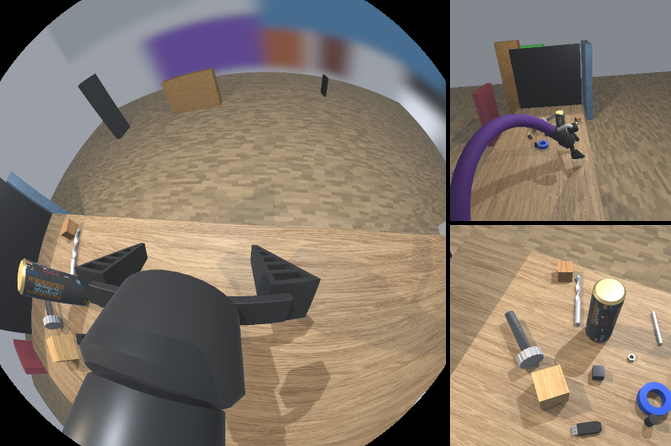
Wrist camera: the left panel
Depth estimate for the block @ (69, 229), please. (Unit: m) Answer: Roughly 0.252 m
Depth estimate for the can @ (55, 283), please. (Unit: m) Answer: Roughly 0.138 m
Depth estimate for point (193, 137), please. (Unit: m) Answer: Roughly 1.787 m
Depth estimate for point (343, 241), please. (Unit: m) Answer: Roughly 0.166 m
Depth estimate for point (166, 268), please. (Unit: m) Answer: Roughly 0.199 m
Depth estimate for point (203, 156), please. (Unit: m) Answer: Roughly 1.595 m
